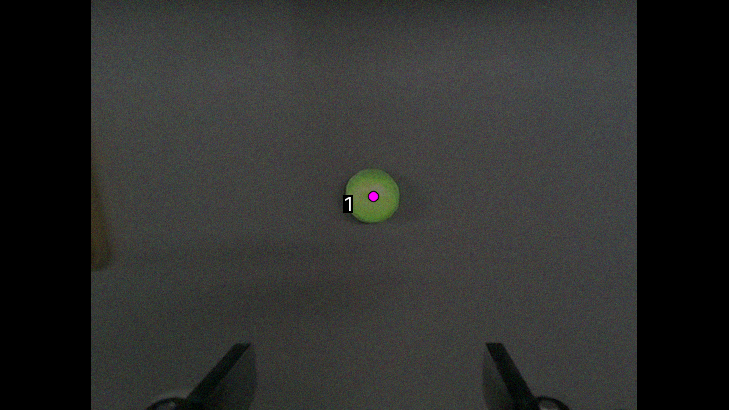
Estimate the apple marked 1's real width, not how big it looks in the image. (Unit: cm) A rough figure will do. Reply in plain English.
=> The real-world width of the apple marked 1 is close to 8 centimeters.
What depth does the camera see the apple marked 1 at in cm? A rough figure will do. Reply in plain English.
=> Measured from the camera, the apple marked 1 is 52 centimeters away.
